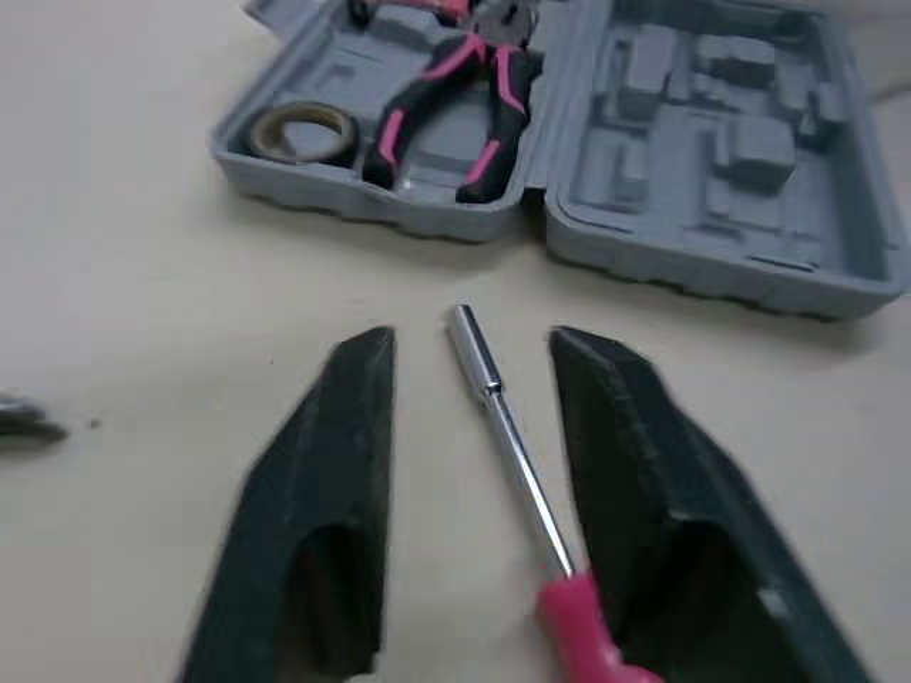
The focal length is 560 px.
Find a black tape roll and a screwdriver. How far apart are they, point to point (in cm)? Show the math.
Black tape roll: at (266, 141), depth ≈ 22.7 cm
Screwdriver: at (567, 611), depth ≈ 12.7 cm
Gap across the image ≈ 17.7 cm
Depth gap = 22.7 - 12.7 = 10.0 cm
Straight-line distance = √(gap across the image² + depth gap²) = √(17.7² + 10.0²) = 20.3 cm
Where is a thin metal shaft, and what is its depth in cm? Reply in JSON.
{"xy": [478, 366], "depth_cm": 17.3}
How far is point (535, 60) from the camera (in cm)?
24.4
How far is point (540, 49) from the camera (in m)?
0.247
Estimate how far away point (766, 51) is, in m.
0.246
